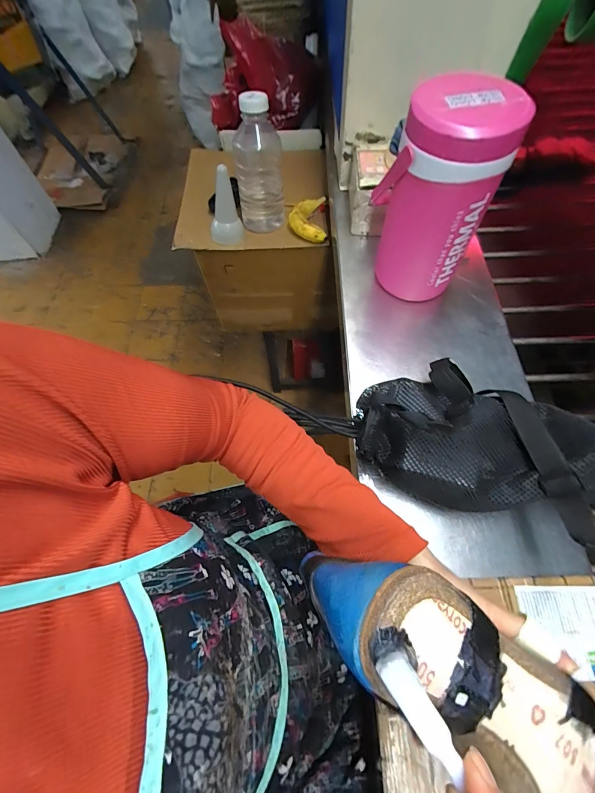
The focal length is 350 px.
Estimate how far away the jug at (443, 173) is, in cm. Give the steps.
Edge pixels: (489, 75), (390, 295)
Real size ≈ 30.7 cm
Size in pixels = √((489 - 390)² + (295 - 75)²) = 241 px
Distance = focal length × real size / size in pixels = 350 × 30.7 / 241 = 44.6 cm
